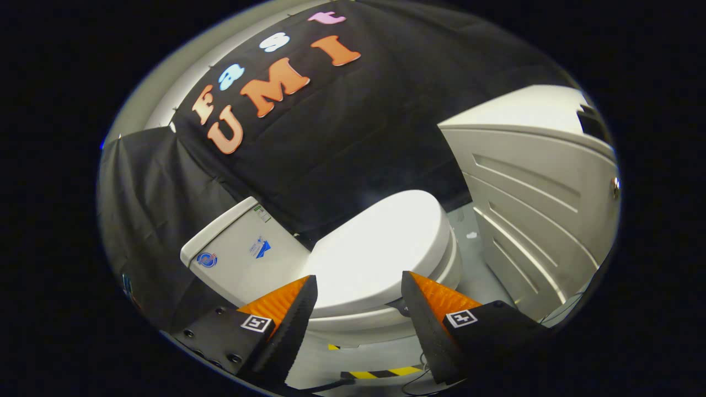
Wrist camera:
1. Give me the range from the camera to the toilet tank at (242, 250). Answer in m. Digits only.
0.475
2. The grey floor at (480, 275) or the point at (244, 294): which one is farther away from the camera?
grey floor at (480, 275)
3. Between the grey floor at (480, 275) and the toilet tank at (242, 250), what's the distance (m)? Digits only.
0.836
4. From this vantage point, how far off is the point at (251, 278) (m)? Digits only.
0.428
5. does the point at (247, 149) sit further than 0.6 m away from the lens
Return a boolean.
true
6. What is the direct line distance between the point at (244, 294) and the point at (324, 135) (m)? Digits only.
1.045
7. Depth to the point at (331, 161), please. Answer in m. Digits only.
1.131
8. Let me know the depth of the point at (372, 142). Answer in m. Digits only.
1.056
